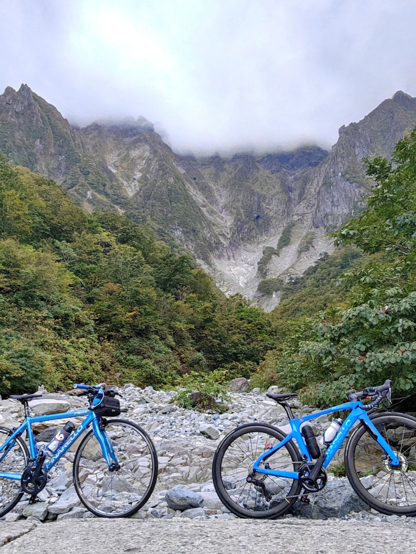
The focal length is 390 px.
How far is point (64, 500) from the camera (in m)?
3.686
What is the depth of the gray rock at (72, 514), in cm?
356.2
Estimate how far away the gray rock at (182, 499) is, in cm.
363.1
